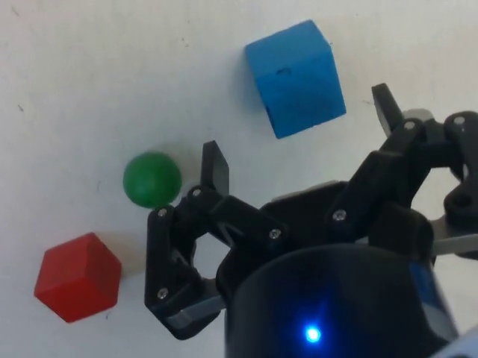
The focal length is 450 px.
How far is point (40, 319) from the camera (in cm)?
47.6
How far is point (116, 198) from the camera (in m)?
0.386
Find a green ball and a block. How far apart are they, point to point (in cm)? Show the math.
Green ball: at (151, 178), depth ≈ 33.2 cm
Block: at (291, 63), depth ≈ 26.5 cm
Offset in the image plane ≈ 11.5 cm
Depth offset = 33.2 − 26.5 = 6.7 cm
Total distance = √(offset in the image plane² + depth offset²) = √(11.5² + 6.7²) = 13.3 cm
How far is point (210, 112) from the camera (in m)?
0.343
